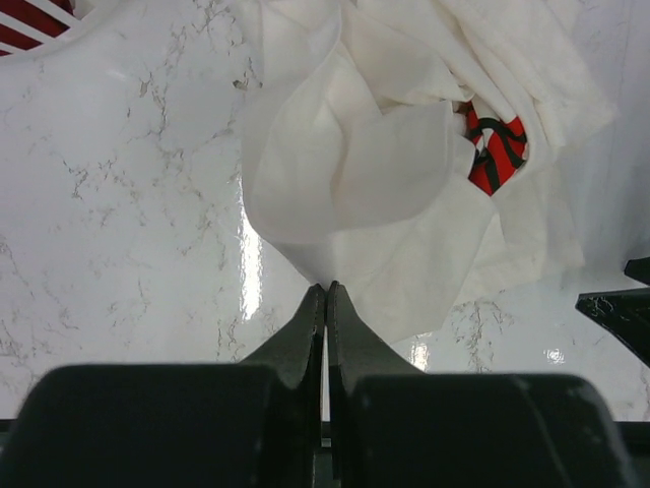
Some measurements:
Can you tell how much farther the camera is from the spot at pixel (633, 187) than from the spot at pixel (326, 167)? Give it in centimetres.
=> 5.8 cm
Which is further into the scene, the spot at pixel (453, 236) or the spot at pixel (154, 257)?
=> The spot at pixel (154, 257)
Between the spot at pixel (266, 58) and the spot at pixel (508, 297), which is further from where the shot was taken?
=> The spot at pixel (508, 297)
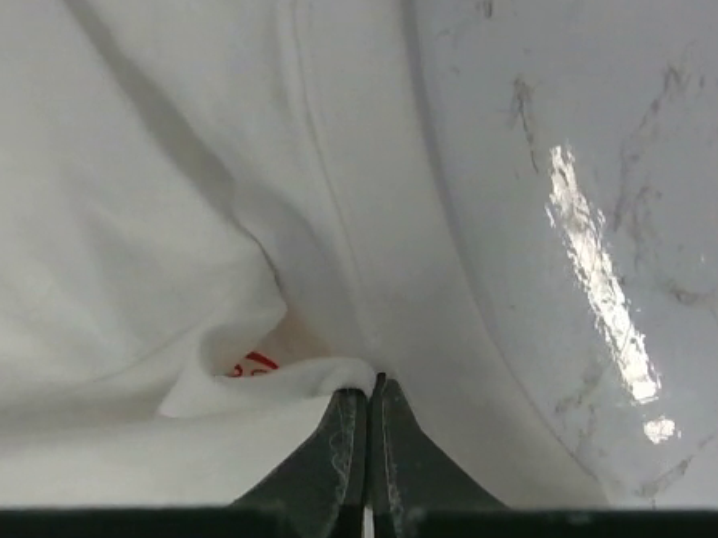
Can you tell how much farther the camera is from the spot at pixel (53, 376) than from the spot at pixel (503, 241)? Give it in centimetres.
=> 2.9 cm
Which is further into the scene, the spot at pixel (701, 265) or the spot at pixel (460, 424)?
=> The spot at pixel (460, 424)
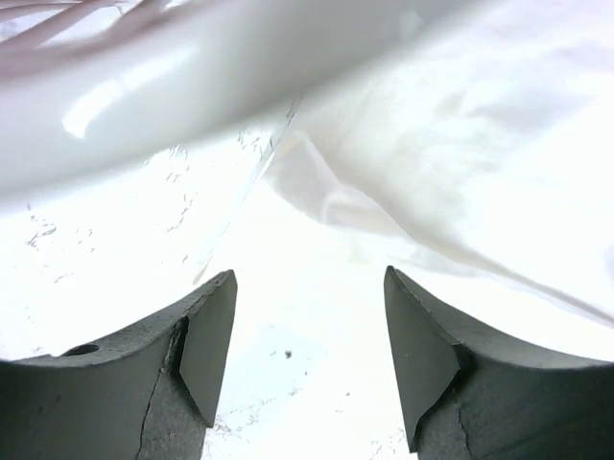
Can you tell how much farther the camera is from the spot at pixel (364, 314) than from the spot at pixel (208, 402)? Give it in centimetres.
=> 15.7 cm
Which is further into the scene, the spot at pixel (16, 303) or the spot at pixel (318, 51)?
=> The spot at pixel (16, 303)
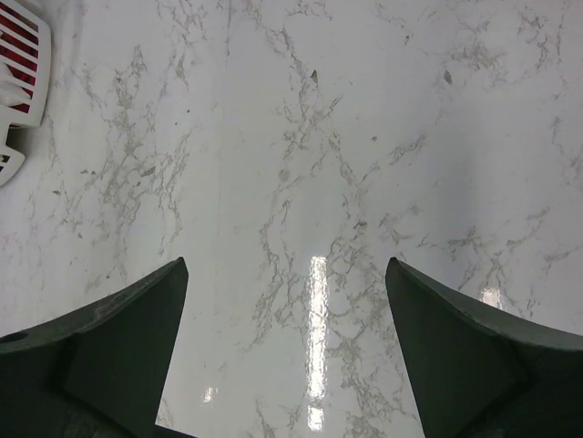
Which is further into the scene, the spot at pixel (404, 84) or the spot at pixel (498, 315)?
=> The spot at pixel (404, 84)
